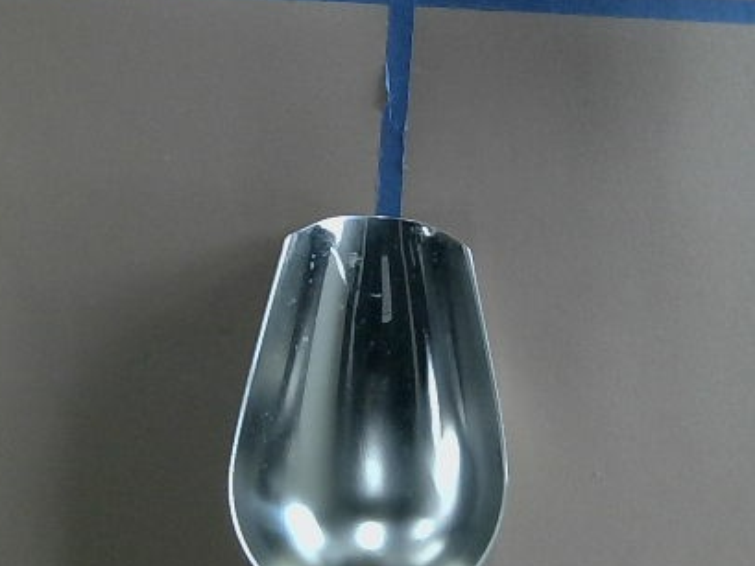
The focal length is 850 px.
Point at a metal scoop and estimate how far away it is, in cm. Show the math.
Location: (368, 465)
Opposite edges: (233, 458), (501, 511)
Size in pixels = sqrt((501 - 233)**2 + (511 - 458)**2) = 273 px
Physical size ~ 9.8 cm
Depth = focal length * physical size / size in pixels = 850 * 9.8 / 273 = 30.5 cm
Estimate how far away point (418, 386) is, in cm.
31.6
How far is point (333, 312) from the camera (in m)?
0.318
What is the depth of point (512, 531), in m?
0.337
